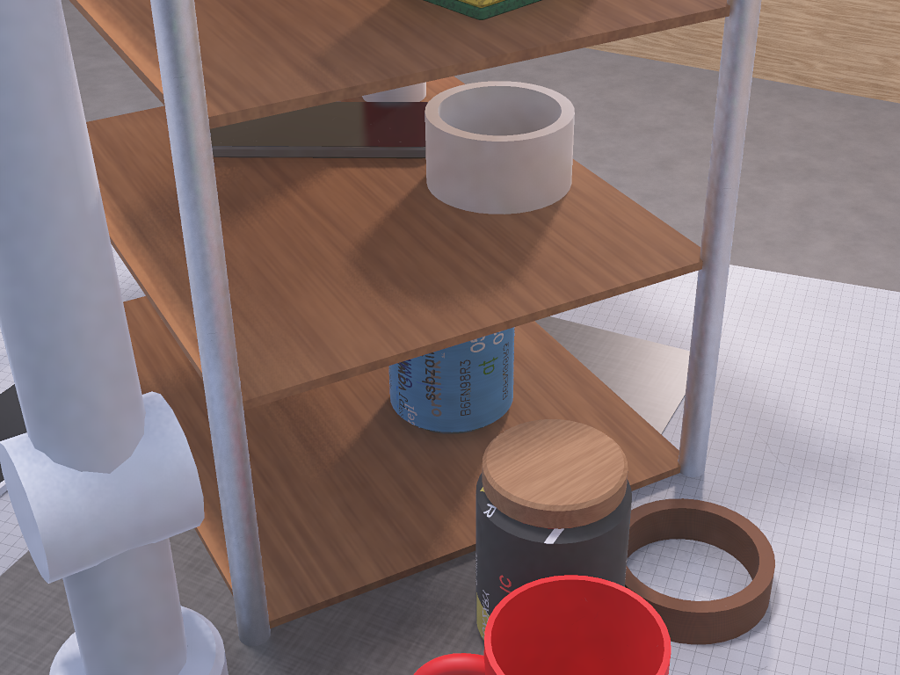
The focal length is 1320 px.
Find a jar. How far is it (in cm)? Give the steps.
Position in the image: (549, 509)
Edge pixels: (476, 529), (628, 529)
Span in pixels = 628 − 476 = 152 px
Physical span ≈ 7.6 cm
Distance = focal length × physical span / span in pixels = 1320 × 7.6 / 152 = 66.0 cm
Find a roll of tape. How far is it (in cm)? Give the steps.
Position in the image: (499, 160)
Edge pixels: (425, 147), (572, 147)
Span in pixels = 572 − 425 = 147 px
Physical span ≈ 8.9 cm
Distance = focal length × physical span / span in pixels = 1320 × 8.9 / 147 = 79.9 cm
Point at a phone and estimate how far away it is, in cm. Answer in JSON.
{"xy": [329, 133], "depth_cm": 88.0}
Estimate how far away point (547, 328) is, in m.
0.975
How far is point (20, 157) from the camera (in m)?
0.500
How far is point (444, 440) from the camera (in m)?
0.854
